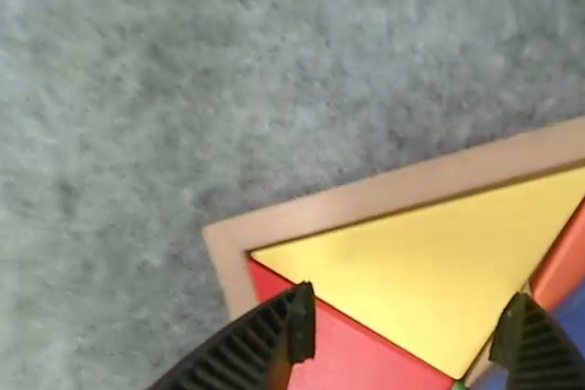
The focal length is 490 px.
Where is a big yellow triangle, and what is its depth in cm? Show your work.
Pixel: (427, 275)
Edge pixels: (425, 207), (466, 368)
Apparent span = sqrt((466 - 425)^2 + (368 - 207)^2) = 166 px
True span ≈ 4.6 cm
Depth = focal length * true span / apparent span = 490 * 4.6 / 166 = 13.6 cm
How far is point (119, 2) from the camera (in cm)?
14.9
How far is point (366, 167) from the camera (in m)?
0.14
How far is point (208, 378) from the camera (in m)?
0.09
